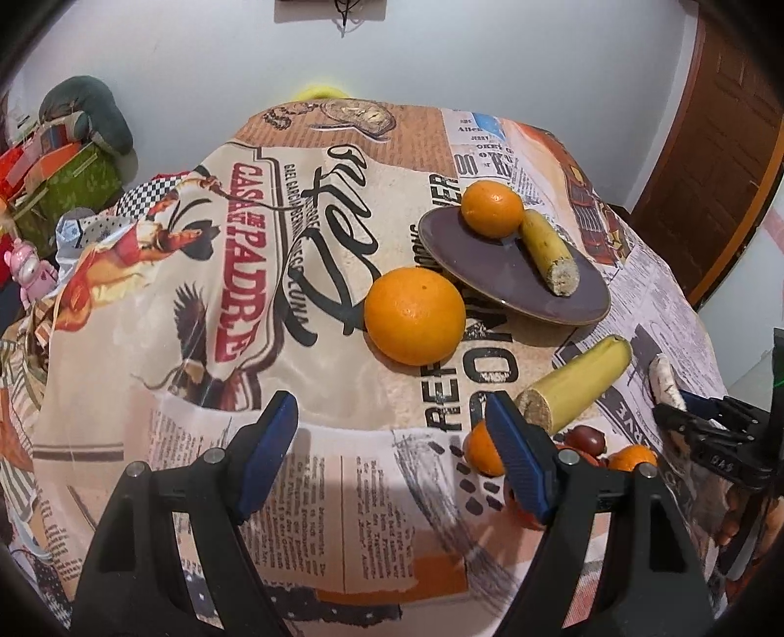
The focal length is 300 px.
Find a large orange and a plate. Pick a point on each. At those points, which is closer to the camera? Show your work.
Large orange: pixel (414, 316), depth ≈ 16.8 cm
Plate: pixel (495, 279), depth ≈ 23.8 cm
Comparison: 16.8 < 23.8
Closer: large orange
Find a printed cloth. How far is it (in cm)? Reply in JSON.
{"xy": [220, 293], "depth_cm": 19.0}
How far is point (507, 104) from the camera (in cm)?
106.6
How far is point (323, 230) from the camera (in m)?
0.239
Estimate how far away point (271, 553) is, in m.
0.102
